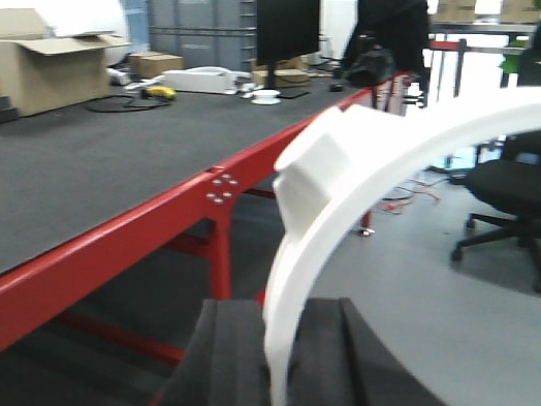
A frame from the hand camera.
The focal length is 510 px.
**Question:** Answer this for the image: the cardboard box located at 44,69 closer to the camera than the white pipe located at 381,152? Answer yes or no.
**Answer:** no

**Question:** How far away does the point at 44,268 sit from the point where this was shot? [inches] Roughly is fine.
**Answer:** about 33 inches

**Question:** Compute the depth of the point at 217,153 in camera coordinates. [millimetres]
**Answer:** about 1387 millimetres

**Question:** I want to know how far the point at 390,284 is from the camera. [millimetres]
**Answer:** about 2101 millimetres

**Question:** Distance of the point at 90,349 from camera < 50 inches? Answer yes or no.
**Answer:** no

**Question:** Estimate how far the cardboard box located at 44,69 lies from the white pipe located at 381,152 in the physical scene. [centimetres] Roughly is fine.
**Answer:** about 184 centimetres

